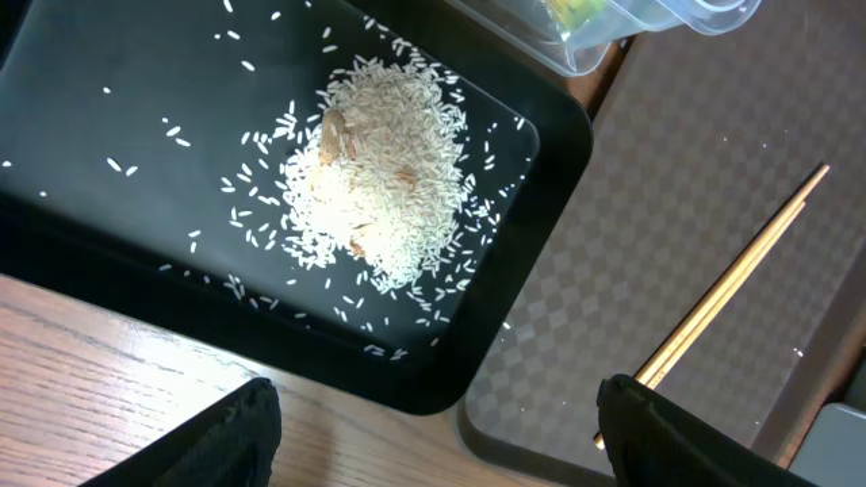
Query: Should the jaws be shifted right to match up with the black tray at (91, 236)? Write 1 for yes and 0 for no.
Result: 0
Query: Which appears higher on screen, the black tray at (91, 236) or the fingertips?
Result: The black tray at (91, 236).
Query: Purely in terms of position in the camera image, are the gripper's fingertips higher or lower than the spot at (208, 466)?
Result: Higher.
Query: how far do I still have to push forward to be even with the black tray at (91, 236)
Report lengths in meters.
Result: Approx. 0.122 m.
